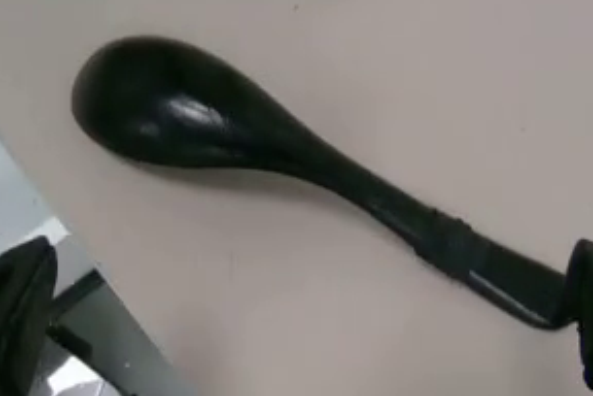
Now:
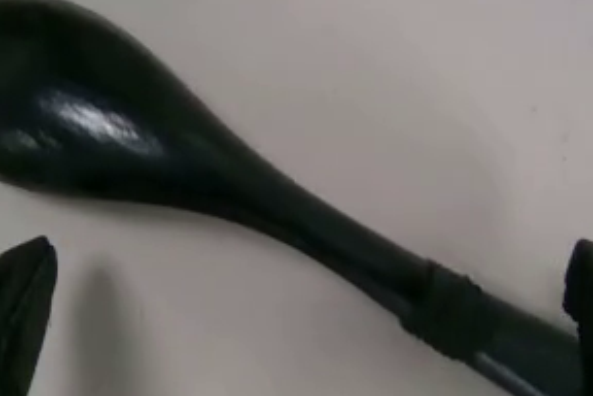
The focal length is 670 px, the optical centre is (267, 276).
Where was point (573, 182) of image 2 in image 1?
[527, 155]
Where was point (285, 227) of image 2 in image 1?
[329, 181]
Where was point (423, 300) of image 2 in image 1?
[429, 235]
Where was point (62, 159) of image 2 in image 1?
[172, 141]
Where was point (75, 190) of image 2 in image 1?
[183, 164]
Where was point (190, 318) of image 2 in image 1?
[260, 258]
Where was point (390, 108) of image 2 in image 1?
[392, 108]
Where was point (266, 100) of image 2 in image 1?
[305, 105]
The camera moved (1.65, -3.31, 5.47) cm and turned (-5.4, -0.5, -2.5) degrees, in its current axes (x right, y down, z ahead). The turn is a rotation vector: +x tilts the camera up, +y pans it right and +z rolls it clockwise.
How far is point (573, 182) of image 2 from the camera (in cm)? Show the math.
In image 1: (527, 155)
Lens distortion: small
Without the rotation = (527, 155) rotated by (5.4, 0.5, 2.5) degrees = (546, 100)
Shift in y = 100 − 182 = -82 px
Pixels from centre = 100 − 276 = -176 px
Depth = (focal length × move down − pixels from centre × move ahead) ÷ shift = (670 × (-3.31) − (-176) × 5.47) ÷ (-82) = (-2217.7 − (-962.72)) ÷ (-82) = -1254.98 ÷ (-82) = 15.3 cm
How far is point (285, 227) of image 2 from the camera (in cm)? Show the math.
In image 1: (329, 181)
Lens distortion: small
Without the rotation = (329, 181) rotated by (5.4, 0.5, 2.5) degrees = (342, 118)
Shift in y = 118 − 227 = -109 px
Pixels from centre = 118 − 276 = -158 px
Depth = (focal length × move down − pixels from centre × move ahead) ÷ shift = (670 × (-3.31) − (-158) × 5.47) ÷ (-109) = (-2217.7 − (-864.26)) ÷ (-109) = -1353.44 ÷ (-109) = 12.4 cm
